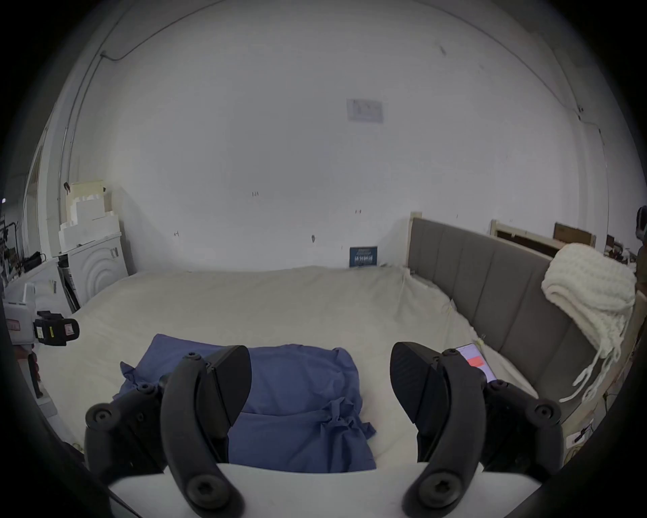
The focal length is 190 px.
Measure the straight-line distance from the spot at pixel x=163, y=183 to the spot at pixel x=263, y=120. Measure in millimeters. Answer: 840
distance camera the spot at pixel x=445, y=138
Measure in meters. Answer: 0.962
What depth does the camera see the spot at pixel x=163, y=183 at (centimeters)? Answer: 98.5
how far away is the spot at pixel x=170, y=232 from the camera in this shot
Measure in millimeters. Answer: 1095
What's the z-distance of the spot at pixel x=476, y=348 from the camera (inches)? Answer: 16.0
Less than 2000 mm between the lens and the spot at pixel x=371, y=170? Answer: Yes
